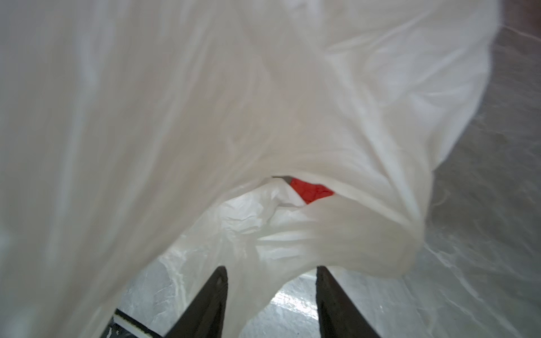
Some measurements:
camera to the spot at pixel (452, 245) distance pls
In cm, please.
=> 20 centimetres
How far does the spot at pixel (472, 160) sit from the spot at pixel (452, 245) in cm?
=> 9 centimetres
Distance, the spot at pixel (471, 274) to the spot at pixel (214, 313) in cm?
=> 26 centimetres
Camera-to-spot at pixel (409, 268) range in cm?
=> 21 centimetres
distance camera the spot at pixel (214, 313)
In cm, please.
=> 7 centimetres
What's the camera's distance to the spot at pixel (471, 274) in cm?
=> 19 centimetres
